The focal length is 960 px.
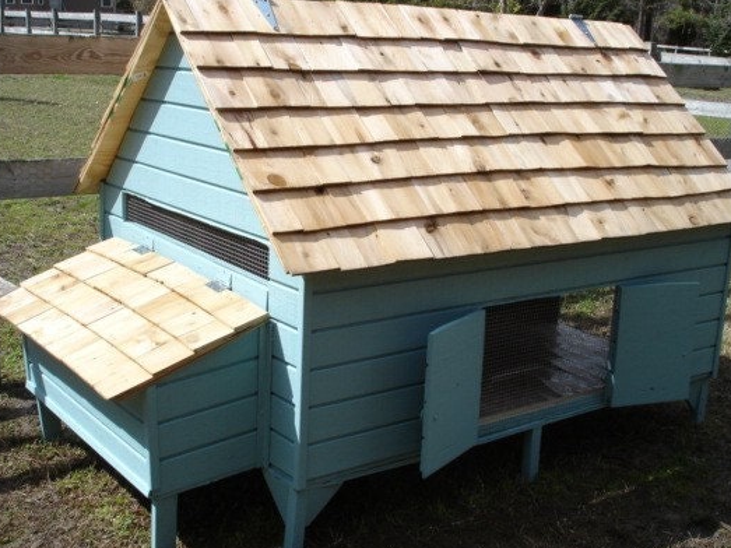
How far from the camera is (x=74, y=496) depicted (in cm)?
407

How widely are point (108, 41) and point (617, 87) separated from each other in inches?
102

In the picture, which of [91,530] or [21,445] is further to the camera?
[21,445]

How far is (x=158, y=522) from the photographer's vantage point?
3556 mm

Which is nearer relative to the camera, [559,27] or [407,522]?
[407,522]

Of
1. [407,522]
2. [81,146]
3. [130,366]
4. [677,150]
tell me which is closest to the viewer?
[130,366]

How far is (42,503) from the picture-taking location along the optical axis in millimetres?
4009

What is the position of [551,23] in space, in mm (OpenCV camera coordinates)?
(971, -1310, 5023)

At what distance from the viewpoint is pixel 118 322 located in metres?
3.65

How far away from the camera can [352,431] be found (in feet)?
12.0

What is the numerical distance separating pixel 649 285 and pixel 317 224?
6.09ft

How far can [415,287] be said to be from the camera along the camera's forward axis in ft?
12.2

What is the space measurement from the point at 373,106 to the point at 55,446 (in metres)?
2.21

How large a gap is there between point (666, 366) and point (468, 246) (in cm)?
154

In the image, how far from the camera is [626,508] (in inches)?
166

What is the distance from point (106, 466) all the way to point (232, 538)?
89 centimetres

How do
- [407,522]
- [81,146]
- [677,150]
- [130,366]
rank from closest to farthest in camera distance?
1. [130,366]
2. [407,522]
3. [677,150]
4. [81,146]

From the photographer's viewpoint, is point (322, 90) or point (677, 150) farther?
point (677, 150)

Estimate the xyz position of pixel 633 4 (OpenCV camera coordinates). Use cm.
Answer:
(982, -985, 3522)

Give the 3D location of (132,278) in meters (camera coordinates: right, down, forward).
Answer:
(-0.97, 0.02, 3.98)

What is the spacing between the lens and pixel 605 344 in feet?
17.2

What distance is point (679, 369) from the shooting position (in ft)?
15.4

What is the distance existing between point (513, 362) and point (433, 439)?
0.97 m
